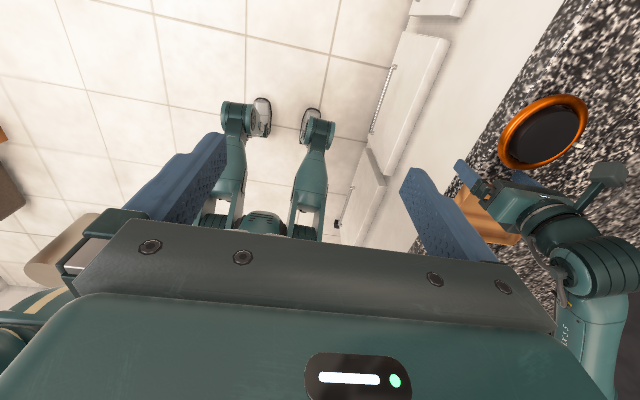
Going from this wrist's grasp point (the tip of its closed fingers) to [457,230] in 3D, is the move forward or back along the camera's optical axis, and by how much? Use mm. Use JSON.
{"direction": "back", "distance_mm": 43}

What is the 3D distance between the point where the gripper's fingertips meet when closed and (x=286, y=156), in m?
1.32

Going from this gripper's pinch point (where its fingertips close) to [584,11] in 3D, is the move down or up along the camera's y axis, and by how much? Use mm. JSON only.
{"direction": "up", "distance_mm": 223}

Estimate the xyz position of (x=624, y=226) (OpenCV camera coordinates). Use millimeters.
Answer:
(672, 59, 540)

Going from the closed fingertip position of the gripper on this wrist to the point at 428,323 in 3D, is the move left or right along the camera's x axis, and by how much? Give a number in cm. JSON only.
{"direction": "right", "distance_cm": 2.5}

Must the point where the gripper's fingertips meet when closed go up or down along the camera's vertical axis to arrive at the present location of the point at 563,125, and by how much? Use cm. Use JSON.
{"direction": "up", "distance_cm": 9.2}

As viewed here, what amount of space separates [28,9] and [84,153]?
0.67 meters

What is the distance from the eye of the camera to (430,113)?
0.74 meters

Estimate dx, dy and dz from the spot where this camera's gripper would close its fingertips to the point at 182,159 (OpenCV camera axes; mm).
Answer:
(-61, 3, -43)

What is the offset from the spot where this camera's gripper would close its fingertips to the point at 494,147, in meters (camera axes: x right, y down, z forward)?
(0.306, -0.071, 0.278)

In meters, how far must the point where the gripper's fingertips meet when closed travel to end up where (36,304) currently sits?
0.40

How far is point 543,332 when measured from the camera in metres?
0.06

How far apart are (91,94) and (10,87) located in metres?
0.37

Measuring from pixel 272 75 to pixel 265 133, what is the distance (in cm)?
27.4

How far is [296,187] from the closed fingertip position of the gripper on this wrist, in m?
0.61

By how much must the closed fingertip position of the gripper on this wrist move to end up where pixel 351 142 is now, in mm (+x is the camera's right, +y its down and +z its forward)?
(179, -305, 1238)

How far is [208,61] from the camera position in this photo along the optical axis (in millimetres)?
1134

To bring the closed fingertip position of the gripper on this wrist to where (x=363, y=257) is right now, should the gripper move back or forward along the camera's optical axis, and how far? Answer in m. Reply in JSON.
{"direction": "back", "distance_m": 0.085}

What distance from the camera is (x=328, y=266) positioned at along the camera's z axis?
62mm

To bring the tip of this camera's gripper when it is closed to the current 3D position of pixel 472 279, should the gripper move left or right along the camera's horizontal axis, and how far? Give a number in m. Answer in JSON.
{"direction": "right", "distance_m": 0.043}
